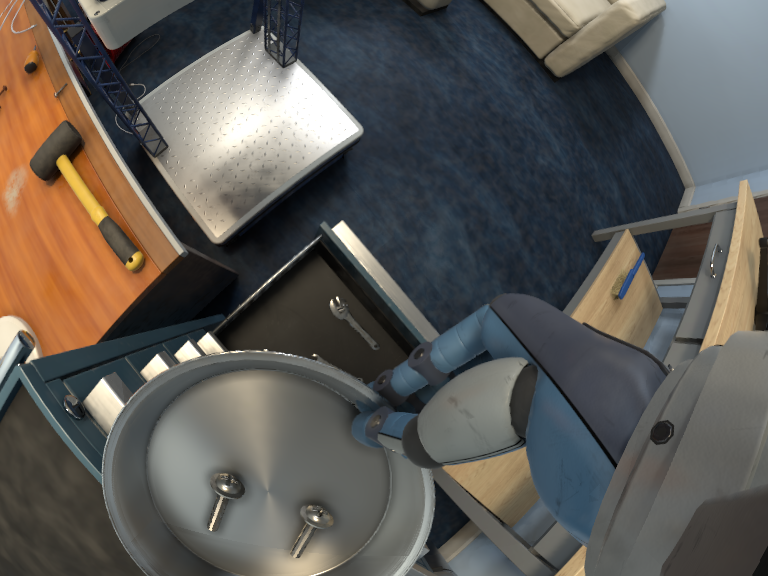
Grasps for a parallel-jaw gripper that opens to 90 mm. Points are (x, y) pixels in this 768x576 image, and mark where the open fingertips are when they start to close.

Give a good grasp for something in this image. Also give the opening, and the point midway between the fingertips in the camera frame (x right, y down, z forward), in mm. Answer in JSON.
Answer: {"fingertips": [[276, 504], [355, 513]], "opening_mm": 40, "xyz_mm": [-33, 110, 142]}

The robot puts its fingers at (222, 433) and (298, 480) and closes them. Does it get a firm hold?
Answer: No

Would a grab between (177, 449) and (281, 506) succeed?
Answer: Yes

